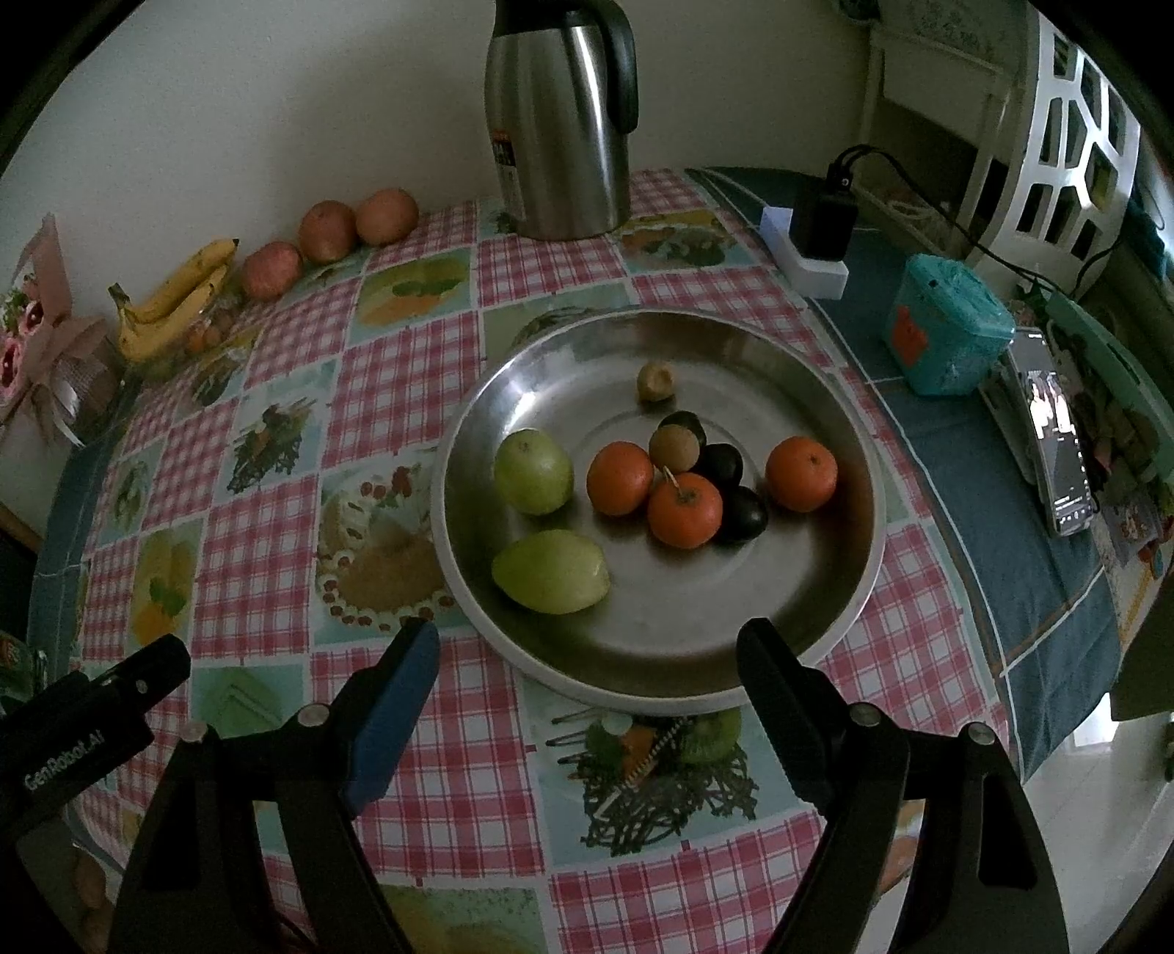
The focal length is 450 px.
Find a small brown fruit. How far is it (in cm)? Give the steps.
Position in the image: (674, 448)
Edges: (651, 439), (698, 456)
Size in pixels = √((698 − 651)² + (456 − 439)²) = 50 px
True size ≈ 2.4 cm
Depth = focal length × true size / size in pixels = 450 × 2.4 / 50 = 21.6 cm
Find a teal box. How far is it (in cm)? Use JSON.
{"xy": [947, 329], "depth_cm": 20.6}
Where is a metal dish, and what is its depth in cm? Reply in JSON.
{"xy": [654, 650], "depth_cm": 20.1}
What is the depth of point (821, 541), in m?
0.212
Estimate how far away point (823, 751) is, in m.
0.062
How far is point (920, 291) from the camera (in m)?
0.217
